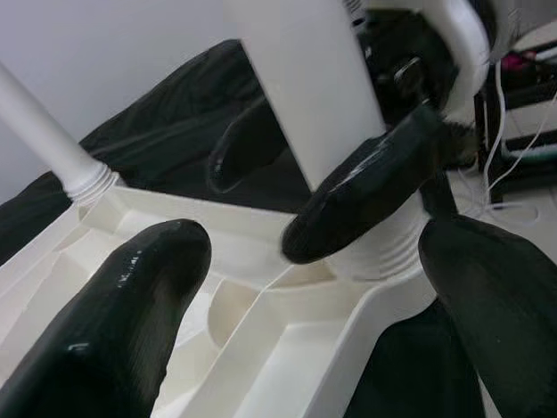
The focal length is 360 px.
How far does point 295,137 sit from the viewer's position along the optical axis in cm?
13.7

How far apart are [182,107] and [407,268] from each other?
56.5cm

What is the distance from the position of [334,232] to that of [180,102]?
1.954ft

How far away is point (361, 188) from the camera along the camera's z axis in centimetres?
10.6

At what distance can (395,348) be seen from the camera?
18.6cm

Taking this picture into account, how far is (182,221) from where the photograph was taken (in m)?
0.097

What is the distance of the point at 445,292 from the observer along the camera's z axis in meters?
0.090

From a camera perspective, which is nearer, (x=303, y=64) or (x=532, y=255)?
(x=532, y=255)

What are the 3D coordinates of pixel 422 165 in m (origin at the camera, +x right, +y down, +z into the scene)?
(0.045, -0.014, 0.112)

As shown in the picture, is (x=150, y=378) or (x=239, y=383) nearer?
(x=150, y=378)

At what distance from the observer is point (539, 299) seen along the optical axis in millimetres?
61

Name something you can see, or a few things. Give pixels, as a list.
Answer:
- corner socket (369, 253)

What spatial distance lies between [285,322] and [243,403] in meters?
0.046

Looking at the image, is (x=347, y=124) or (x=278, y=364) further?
(x=278, y=364)

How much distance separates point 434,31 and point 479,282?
0.096 metres

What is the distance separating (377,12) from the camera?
0.448 feet

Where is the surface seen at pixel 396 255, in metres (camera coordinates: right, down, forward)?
(0.051, 0.020, 0.158)

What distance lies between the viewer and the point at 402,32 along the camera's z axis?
12.7 cm
